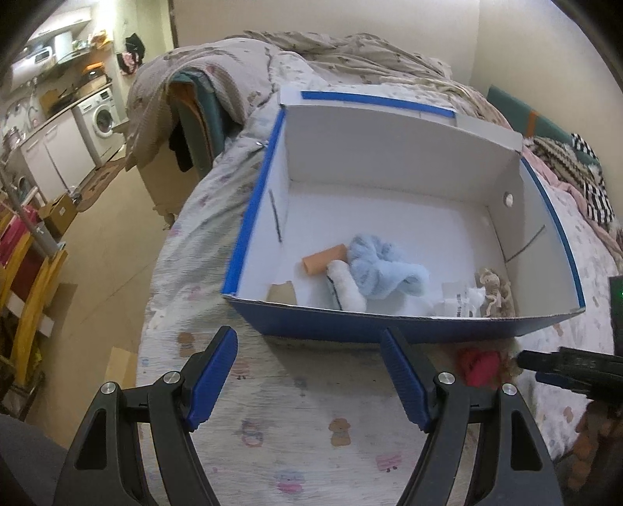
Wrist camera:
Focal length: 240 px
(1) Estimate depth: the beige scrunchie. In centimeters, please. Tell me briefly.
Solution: It's about 21.9 centimetres away.
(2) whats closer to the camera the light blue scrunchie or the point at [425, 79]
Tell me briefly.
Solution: The light blue scrunchie is closest.
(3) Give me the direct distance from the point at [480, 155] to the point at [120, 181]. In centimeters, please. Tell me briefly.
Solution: Looks like 208.4 centimetres.
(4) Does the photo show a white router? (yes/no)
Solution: no
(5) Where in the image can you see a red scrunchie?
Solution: [477, 366]
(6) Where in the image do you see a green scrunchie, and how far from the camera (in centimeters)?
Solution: I don't see any green scrunchie in this image.
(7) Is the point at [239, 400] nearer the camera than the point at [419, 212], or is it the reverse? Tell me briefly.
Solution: Looks like the point at [239, 400].
